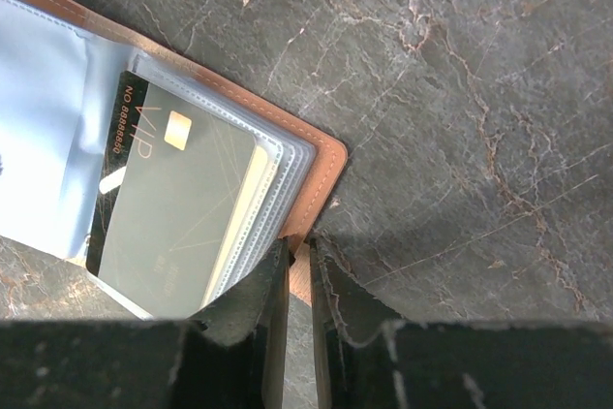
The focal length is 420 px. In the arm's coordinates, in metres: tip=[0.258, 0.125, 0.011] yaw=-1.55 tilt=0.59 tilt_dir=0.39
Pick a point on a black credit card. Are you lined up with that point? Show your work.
Black credit card: at (175, 207)
Spot straight below the gripper: (300, 242)
Gap right in the picture ≈ -0.041 m
Gap up in the picture ≈ 0.015 m
Picture right, in the arm's axes = (cos(yaw), sin(yaw)) = (cos(-1.55), sin(-1.55)) = (0.021, -1.000)
Picture up, in the arm's axes = (-sin(yaw), cos(yaw)) = (1.000, 0.021)
Move = gap right × picture right + gap up × picture up = -0.041 × (0.021, -1.000) + 0.015 × (1.000, 0.021) = (0.014, 0.041) m
Goal = tip + move = (0.258, 0.125) + (0.014, 0.041) = (0.272, 0.166) m
Distance to move = √(0.014² + 0.041²) = 0.043 m
Lined up (within 0.02 m)? 0.043 ≥ 0.02, so no
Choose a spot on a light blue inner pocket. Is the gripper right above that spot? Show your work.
Light blue inner pocket: at (11, 110)
Spot straight below the gripper: (300, 242)
Gap right in the picture ≈ -0.104 m
Gap up in the picture ≈ 0.045 m
Picture right, in the arm's axes = (cos(yaw), sin(yaw)) = (cos(-1.55), sin(-1.55)) = (0.021, -1.000)
Picture up, in the arm's axes = (-sin(yaw), cos(yaw)) = (1.000, 0.021)
Move = gap right × picture right + gap up × picture up = -0.104 × (0.021, -1.000) + 0.045 × (1.000, 0.021) = (0.043, 0.105) m
Goal = tip + move = (0.258, 0.125) + (0.043, 0.105) = (0.301, 0.230) m
Distance to move = √(0.043² + 0.105²) = 0.113 m
Lined up (within 0.02 m)? 0.113 ≥ 0.02, so no
